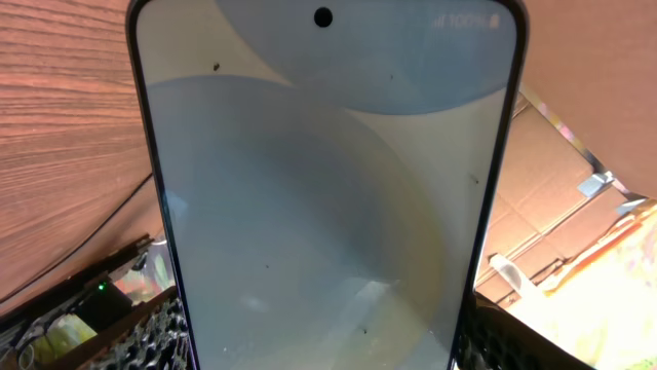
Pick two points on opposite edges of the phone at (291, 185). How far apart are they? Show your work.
Real size ≈ 7.3 cm
Edges: (156, 185), (494, 185)
Apparent size = 494 - 156 = 338 px
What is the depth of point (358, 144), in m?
0.069
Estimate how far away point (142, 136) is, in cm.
35.5
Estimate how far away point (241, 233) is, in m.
0.077
